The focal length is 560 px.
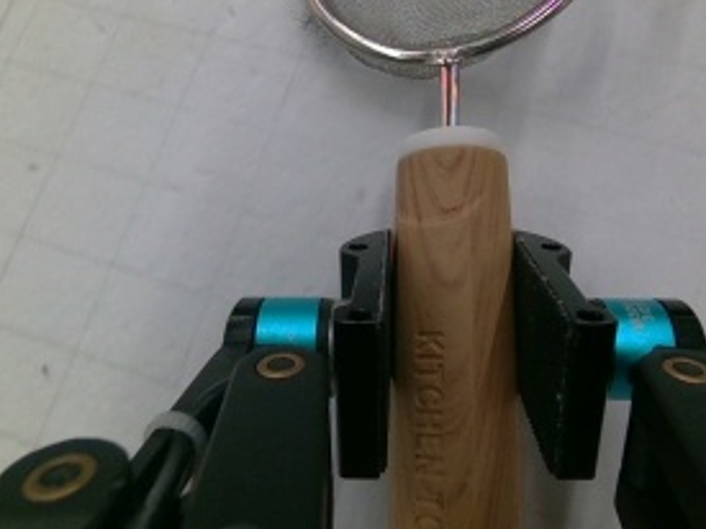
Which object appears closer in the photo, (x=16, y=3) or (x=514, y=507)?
(x=514, y=507)

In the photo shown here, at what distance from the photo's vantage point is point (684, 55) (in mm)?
120

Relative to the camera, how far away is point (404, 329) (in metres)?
0.083

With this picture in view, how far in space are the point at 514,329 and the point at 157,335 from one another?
7.7 cm

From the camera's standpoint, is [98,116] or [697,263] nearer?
[697,263]

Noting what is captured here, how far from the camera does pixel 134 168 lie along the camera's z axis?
0.133 meters

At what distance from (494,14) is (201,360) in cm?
9.3

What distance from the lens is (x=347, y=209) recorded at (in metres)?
0.123

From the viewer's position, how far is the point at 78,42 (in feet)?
0.470

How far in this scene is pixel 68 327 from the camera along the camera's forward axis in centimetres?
12.6

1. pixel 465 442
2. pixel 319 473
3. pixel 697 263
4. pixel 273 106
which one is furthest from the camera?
pixel 273 106

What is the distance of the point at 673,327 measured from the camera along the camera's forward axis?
0.228 ft

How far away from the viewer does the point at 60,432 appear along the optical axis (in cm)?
12.1

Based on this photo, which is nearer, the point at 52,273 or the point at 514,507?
the point at 514,507

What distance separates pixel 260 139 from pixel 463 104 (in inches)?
1.86

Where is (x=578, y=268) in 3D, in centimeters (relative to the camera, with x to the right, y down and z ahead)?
(4.7, 0.1, 11.3)

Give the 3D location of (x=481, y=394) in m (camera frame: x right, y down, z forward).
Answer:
(0.018, 0.018, 0.078)

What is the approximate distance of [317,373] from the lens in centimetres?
6.6

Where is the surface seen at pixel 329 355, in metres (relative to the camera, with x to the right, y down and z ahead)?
(-0.003, 0.012, 0.075)

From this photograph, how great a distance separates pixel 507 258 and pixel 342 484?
0.056 metres

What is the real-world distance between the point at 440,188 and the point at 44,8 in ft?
0.406

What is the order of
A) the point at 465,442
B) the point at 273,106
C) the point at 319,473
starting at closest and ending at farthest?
the point at 319,473, the point at 465,442, the point at 273,106

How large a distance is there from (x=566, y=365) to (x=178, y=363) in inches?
3.26
